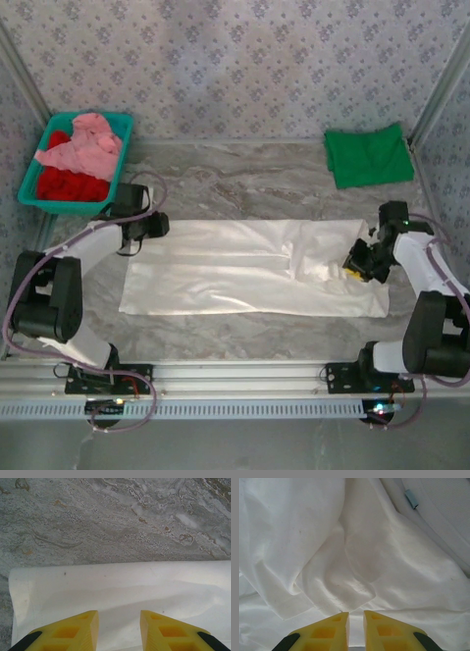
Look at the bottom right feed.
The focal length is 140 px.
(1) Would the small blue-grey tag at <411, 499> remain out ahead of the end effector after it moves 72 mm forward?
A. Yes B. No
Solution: B
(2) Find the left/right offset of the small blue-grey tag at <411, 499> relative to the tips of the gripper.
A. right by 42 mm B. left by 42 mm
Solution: A
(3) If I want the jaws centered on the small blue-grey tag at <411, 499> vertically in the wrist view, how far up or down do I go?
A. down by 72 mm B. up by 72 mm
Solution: B
